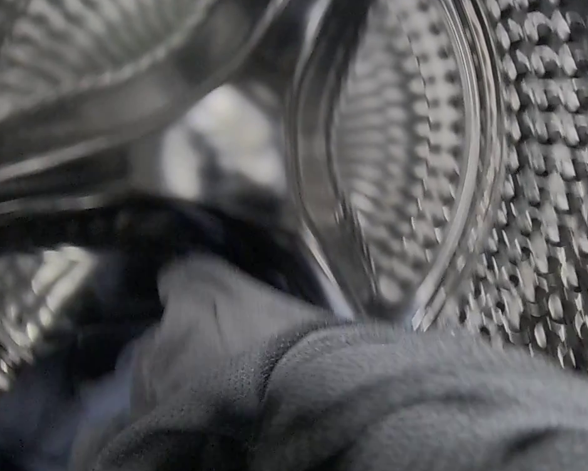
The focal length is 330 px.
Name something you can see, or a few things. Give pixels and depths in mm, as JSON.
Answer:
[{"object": "drum", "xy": [518, 110], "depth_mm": 245}]

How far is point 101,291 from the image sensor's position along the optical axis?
218mm

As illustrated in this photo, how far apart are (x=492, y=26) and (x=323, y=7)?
0.160 metres

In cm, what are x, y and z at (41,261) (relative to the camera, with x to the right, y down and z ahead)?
(-18.5, 1.4, 20.4)

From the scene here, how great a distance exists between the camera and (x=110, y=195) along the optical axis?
0.197 m

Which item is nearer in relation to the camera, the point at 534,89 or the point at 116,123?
the point at 116,123

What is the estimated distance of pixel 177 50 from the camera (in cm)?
17.6

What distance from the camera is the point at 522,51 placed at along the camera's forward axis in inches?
8.54

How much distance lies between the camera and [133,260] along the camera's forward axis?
219 mm

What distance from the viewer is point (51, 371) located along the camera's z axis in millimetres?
165

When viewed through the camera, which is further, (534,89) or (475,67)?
(475,67)

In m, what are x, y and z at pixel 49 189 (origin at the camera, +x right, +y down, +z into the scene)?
(-0.159, -0.034, 0.186)

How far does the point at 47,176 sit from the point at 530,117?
1.210ft

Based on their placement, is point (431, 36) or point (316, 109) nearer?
point (316, 109)

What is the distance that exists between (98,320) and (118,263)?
0.141ft

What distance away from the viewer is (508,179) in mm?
266

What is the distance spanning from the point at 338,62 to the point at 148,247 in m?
0.178

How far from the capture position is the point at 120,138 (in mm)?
184
